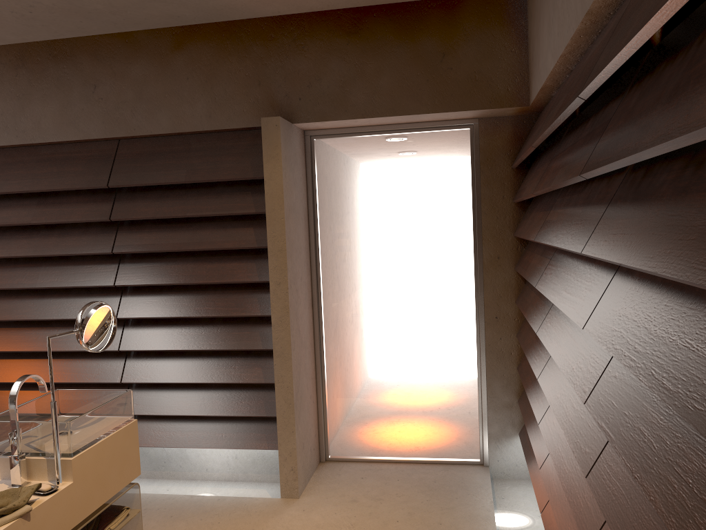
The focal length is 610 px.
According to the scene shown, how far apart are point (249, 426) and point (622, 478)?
2.50 meters

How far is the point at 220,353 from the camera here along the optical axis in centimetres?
353

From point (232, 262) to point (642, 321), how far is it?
261cm

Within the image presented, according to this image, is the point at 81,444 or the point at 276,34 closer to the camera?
the point at 81,444

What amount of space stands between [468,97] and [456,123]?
0.27 m

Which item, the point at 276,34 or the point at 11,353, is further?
the point at 11,353

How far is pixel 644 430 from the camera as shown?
1142mm

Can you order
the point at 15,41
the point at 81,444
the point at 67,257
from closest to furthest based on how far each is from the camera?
the point at 81,444 < the point at 15,41 < the point at 67,257

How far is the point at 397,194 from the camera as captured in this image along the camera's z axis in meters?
3.56

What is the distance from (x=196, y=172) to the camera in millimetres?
3418

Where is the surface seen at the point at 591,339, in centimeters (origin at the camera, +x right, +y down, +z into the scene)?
(68, 21, 175)

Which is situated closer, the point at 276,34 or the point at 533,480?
the point at 533,480

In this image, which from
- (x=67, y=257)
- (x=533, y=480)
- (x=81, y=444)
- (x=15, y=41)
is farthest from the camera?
(x=67, y=257)

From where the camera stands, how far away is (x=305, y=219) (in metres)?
3.57

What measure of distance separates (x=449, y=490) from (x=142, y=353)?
1918 millimetres

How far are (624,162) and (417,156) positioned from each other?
8.07 ft

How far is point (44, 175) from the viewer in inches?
142

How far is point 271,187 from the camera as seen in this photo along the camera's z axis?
10.3ft

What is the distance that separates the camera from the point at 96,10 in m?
2.91

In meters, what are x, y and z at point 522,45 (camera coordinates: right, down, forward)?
(0.87, -1.12, 3.12)

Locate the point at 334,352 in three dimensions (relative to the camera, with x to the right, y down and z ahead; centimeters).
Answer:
(-11, 53, 370)

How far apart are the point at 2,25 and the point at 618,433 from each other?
130 inches

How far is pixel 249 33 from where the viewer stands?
3364 mm
